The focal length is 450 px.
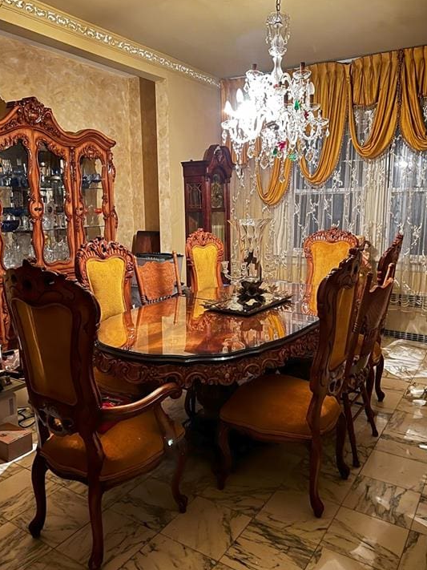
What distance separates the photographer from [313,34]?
382 centimetres

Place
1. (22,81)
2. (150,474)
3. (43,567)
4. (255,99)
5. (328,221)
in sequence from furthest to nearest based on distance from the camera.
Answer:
(328,221)
(22,81)
(255,99)
(150,474)
(43,567)

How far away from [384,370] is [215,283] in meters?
1.56

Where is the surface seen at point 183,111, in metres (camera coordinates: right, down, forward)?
(-0.33, -1.86, 4.81)

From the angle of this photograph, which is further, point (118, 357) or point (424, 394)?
point (424, 394)

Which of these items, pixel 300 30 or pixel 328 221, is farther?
pixel 328 221

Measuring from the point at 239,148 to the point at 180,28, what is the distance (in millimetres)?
1578

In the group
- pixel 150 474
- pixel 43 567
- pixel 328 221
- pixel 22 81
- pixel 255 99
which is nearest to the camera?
pixel 43 567

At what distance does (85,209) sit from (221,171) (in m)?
1.70

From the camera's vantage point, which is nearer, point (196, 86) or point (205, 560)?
point (205, 560)

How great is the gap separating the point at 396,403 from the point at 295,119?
2.13 metres

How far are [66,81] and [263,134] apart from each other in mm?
2028

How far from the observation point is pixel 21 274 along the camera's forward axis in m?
1.55

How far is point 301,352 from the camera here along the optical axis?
2.23 metres

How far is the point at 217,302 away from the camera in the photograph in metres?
2.87

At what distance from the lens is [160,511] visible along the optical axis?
2.05 m

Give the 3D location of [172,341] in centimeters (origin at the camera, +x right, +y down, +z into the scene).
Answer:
(-19, 27, 211)

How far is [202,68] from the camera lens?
477 centimetres

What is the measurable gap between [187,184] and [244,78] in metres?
1.40

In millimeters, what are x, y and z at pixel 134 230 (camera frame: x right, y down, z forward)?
(-899, -624, 5152)

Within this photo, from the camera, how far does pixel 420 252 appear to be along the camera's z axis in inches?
175

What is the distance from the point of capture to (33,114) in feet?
11.5

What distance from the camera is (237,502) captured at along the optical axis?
2.11m
